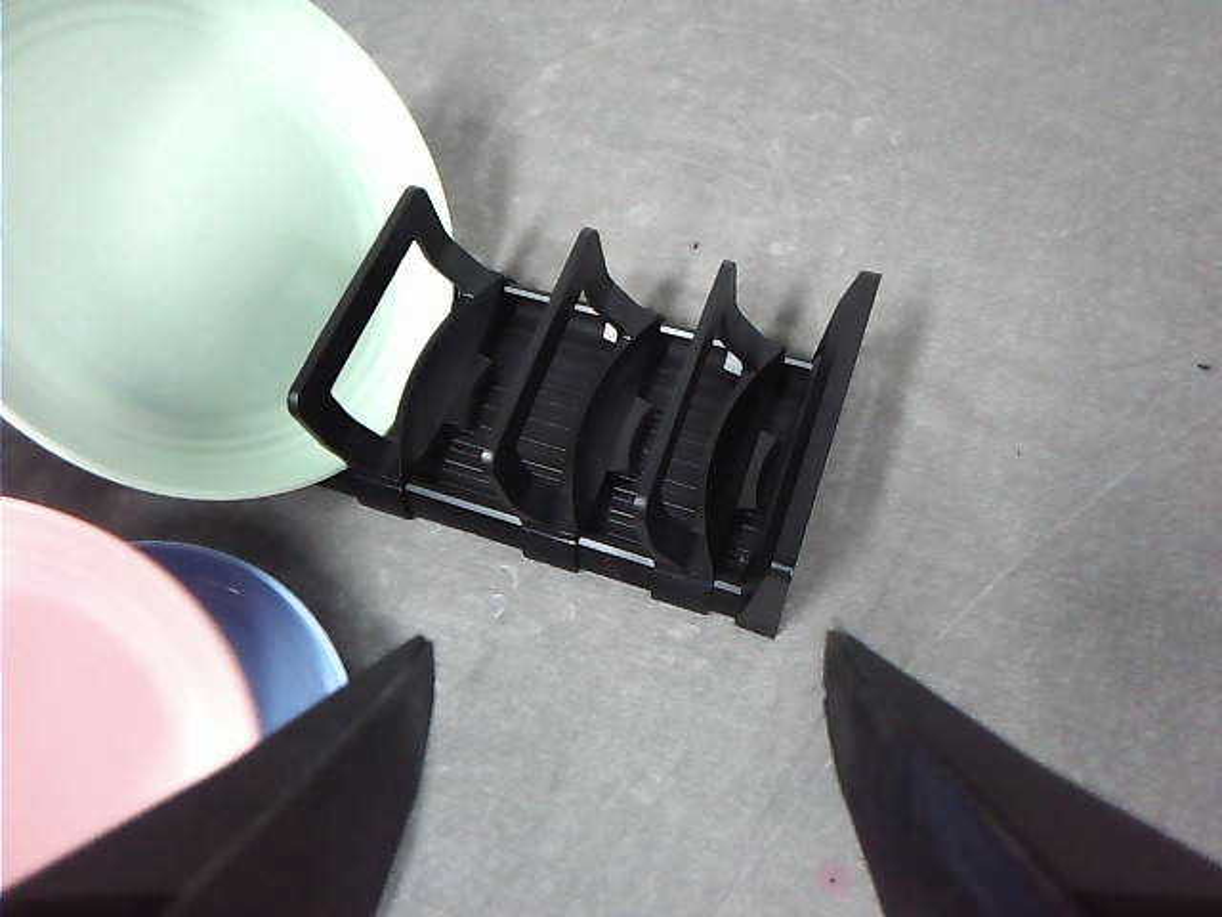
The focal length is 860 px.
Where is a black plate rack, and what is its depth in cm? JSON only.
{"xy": [625, 447], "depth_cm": 35.2}
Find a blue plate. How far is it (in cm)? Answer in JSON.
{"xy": [287, 654], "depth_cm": 32.9}
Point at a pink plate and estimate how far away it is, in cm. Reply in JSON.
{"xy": [128, 702], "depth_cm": 30.7}
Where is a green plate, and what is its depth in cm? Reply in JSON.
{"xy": [210, 153], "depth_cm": 33.6}
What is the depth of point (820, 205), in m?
0.42
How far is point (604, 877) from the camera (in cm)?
30.4
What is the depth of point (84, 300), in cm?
30.6
